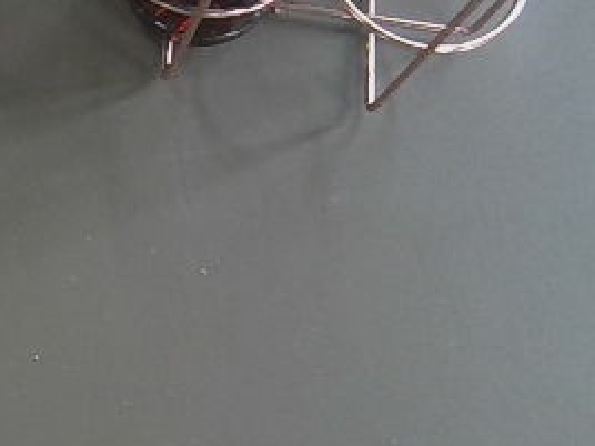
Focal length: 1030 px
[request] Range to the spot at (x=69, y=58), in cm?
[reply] 41.3
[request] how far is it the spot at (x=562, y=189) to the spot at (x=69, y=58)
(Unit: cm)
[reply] 21.9
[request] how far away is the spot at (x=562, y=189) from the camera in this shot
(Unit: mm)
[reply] 469
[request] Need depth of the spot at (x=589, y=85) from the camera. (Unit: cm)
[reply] 49.0
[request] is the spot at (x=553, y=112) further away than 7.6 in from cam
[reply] yes
